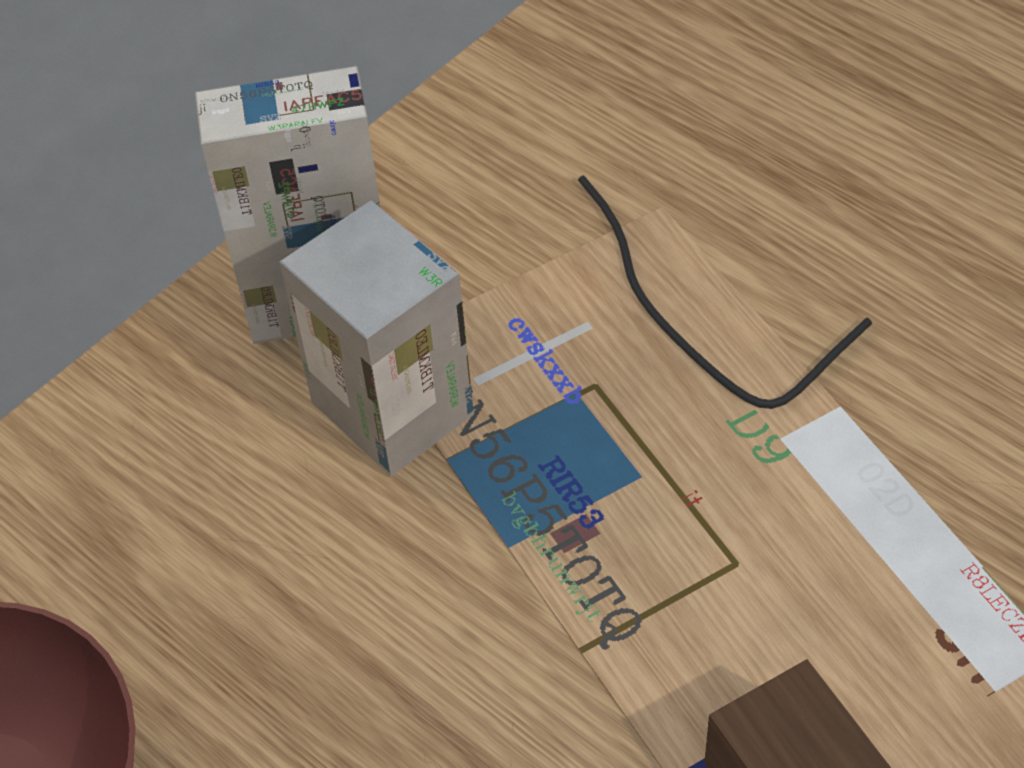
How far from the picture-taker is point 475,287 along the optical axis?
3.564 feet

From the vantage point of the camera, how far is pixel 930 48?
47.03 inches

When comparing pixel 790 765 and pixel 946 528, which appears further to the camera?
pixel 946 528

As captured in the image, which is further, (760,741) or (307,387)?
(307,387)

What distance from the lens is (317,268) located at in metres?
0.930

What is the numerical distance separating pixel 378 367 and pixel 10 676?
0.250 metres

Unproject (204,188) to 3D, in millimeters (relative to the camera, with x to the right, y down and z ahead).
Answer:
(-423, -269, 2440)

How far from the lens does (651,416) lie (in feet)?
3.346

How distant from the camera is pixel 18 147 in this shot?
8.215ft

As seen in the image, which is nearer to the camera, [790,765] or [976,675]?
[790,765]

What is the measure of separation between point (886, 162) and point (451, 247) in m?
0.284

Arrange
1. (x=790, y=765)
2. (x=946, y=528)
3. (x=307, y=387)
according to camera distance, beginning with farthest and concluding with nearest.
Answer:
(x=307, y=387) > (x=946, y=528) > (x=790, y=765)

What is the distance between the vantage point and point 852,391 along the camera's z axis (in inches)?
40.42

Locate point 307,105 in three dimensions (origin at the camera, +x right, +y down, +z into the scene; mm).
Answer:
(-109, -148, 943)

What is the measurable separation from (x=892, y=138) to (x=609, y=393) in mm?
276

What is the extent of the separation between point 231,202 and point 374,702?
0.281 m

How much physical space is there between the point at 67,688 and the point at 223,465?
0.534ft

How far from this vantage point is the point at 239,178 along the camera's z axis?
955 millimetres

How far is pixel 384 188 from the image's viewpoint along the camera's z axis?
1139 mm

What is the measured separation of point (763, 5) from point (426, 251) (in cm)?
41.4

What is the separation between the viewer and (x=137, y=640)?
949 mm

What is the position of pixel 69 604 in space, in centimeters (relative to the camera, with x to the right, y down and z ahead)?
(-24.1, 12.0, 96.4)

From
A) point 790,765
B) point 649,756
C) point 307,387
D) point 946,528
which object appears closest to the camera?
point 790,765
